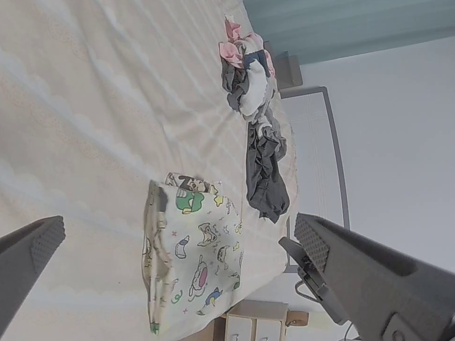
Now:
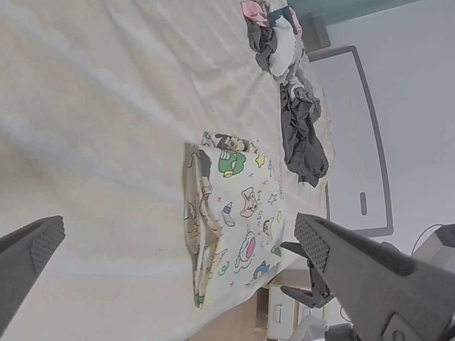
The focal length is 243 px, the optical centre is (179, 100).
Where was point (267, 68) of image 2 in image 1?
[237, 108]
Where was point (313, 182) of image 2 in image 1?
[274, 218]
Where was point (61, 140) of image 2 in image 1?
[37, 182]
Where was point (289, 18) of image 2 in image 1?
[263, 61]
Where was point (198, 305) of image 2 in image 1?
[154, 332]
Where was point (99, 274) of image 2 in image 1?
[63, 302]
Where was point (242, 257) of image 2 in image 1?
[195, 286]
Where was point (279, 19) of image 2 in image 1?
[254, 62]
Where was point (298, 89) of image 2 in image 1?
[265, 128]
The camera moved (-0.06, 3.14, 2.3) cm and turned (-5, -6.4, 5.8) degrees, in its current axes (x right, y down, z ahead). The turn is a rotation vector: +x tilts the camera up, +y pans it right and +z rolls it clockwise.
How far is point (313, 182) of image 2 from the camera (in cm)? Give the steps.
Same point in image 1: (274, 218)
Lens distortion: too large to triangulate
Depth by eye ≈ 82.7 cm
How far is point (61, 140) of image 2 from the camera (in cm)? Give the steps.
Same point in image 1: (37, 182)
Lens distortion: too large to triangulate
Depth by eye ≈ 17.0 cm
